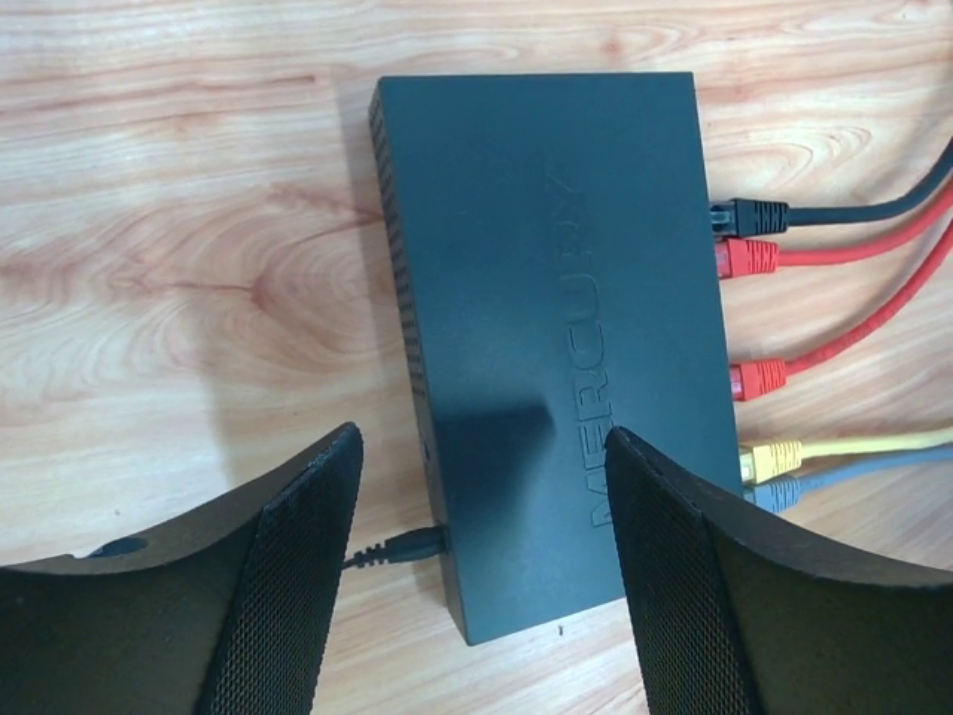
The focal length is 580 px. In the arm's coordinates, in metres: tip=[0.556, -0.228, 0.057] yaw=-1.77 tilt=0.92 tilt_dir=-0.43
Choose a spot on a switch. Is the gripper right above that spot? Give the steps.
Switch: at (559, 298)
Spot straight below the gripper: (469, 436)
Offset right in the image ≈ 0.026 m
Offset up in the image ≈ 0.039 m
Image right, in the arm's axes = (cos(yaw), sin(yaw)) = (cos(-1.77), sin(-1.77)) = (-0.198, -0.980)
Image up, in the arm's axes = (-sin(yaw), cos(yaw)) = (0.980, -0.198)
Move = offset right × image right + offset up × image up = 0.026 × (-0.198, -0.980) + 0.039 × (0.980, -0.198) = (0.033, -0.033) m
Target = tip + move = (0.556, -0.228) + (0.033, -0.033) = (0.589, -0.261) m
Length of the move = √(0.033² + (-0.033)²) = 0.047 m
Lined up (within 0.02 m)? 0.047 ≥ 0.02, so no
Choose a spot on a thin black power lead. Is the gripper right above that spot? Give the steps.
Thin black power lead: at (390, 550)
Spot straight below the gripper: (469, 436)
Offset right in the image ≈ -0.020 m
Offset up in the image ≈ -0.034 m
Image right, in the arm's axes = (cos(yaw), sin(yaw)) = (cos(-1.77), sin(-1.77)) = (-0.198, -0.980)
Image up, in the arm's axes = (-sin(yaw), cos(yaw)) = (0.980, -0.198)
Move = offset right × image right + offset up × image up = -0.020 × (-0.198, -0.980) + (-0.034) × (0.980, -0.198) = (-0.029, 0.026) m
Target = tip + move = (0.556, -0.228) + (-0.029, 0.026) = (0.527, -0.202) m
Length of the move = √((-0.029)² + 0.026²) = 0.039 m
Lined up (within 0.02 m)? 0.039 ≥ 0.02, so no
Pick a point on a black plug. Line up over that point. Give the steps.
Black plug: at (748, 219)
Spot straight below the gripper: (469, 436)
Offset right in the image ≈ 0.098 m
Offset up in the image ≈ 0.070 m
Image right, in the arm's axes = (cos(yaw), sin(yaw)) = (cos(-1.77), sin(-1.77)) = (-0.198, -0.980)
Image up, in the arm's axes = (-sin(yaw), cos(yaw)) = (0.980, -0.198)
Move = offset right × image right + offset up × image up = 0.098 × (-0.198, -0.980) + 0.070 × (0.980, -0.198) = (0.049, -0.110) m
Target = tip + move = (0.556, -0.228) + (0.049, -0.110) = (0.605, -0.338) m
Length of the move = √(0.049² + (-0.110)²) = 0.120 m
Lined up before moving (within 0.02 m)? 0.120 ≥ 0.02, so no
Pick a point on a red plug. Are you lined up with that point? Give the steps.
Red plug: at (745, 258)
Spot straight below the gripper: (469, 436)
Offset right in the image ≈ 0.100 m
Offset up in the image ≈ 0.058 m
Image right, in the arm's axes = (cos(yaw), sin(yaw)) = (cos(-1.77), sin(-1.77)) = (-0.198, -0.980)
Image up, in the arm's axes = (-sin(yaw), cos(yaw)) = (0.980, -0.198)
Move = offset right × image right + offset up × image up = 0.100 × (-0.198, -0.980) + 0.058 × (0.980, -0.198) = (0.037, -0.109) m
Target = tip + move = (0.556, -0.228) + (0.037, -0.109) = (0.593, -0.337) m
Length of the move = √(0.037² + (-0.109)²) = 0.115 m
Lined up (within 0.02 m)? 0.115 ≥ 0.02, so no
